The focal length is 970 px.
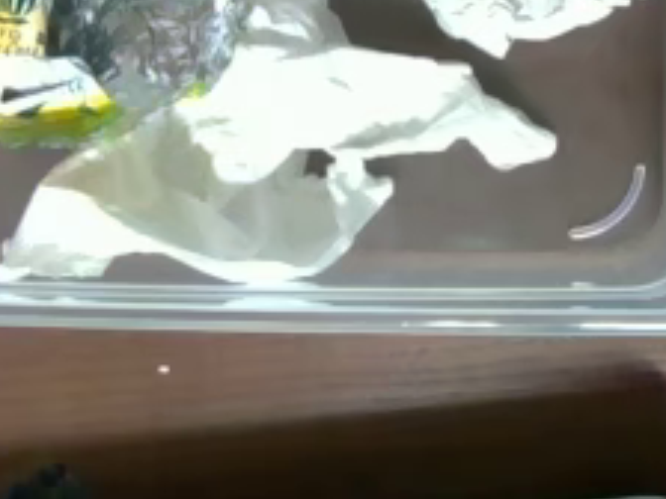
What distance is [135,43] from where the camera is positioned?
25.9 centimetres

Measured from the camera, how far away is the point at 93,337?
12.87 inches

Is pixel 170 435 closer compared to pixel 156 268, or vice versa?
pixel 156 268

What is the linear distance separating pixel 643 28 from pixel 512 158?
5.8 centimetres

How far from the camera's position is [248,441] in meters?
0.317

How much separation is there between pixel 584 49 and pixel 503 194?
0.052 metres

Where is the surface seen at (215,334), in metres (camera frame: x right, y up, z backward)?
(-0.034, -0.026, -0.319)

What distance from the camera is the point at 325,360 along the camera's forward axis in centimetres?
31.1

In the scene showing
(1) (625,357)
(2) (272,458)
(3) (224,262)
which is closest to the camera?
(3) (224,262)

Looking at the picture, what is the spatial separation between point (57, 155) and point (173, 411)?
0.289 feet

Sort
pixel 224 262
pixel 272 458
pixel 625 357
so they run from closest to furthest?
pixel 224 262, pixel 625 357, pixel 272 458

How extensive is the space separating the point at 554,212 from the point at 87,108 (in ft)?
0.455

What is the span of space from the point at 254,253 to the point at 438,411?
9.1 centimetres

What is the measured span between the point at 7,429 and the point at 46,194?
119 millimetres

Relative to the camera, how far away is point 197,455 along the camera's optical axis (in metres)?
0.321

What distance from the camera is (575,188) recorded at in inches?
11.46

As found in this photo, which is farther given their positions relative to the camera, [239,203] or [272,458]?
[272,458]

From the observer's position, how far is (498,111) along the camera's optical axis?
0.903 ft

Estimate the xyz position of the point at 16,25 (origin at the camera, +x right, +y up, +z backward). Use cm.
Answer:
(-9.0, 6.6, -30.2)

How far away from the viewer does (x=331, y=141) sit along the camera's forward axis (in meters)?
0.272

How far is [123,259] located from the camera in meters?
0.243

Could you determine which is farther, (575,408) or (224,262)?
(575,408)

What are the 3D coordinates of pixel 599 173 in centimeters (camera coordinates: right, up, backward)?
(8.2, 2.3, -28.9)
